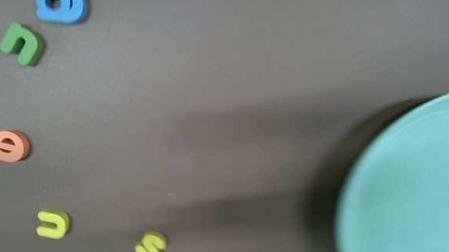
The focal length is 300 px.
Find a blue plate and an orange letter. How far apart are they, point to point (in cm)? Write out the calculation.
Blue plate: at (392, 222), depth ~ 25.0 cm
Orange letter: at (11, 143), depth ~ 23.8 cm
Gap across the image ~ 31.9 cm
Depth gap = 25.0 - 23.8 = 1.2 cm
Total distance = sqrt(gap across the image**2 + depth gap**2) = sqrt(31.9**2 + 1.2**2) = 31.9 cm
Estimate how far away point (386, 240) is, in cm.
25.4
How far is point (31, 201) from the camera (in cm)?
25.7
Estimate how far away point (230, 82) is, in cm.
23.1
